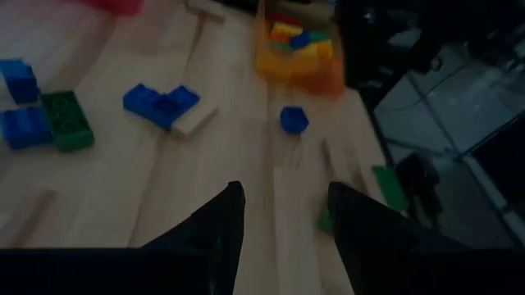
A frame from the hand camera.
Question: Would a leftward move of the gripper carry it toward the small blue brick located at (294,121)? (Y/N)
Answer: N

Question: Left or right: which way does the small blue brick located at (294,121) travel to reach the green block located at (74,138) in this shot?
Answer: left

Question: If a person carried the green block located at (74,138) to the small blue brick located at (294,121), would they be moving it farther from the camera or closer to the camera?
Answer: farther

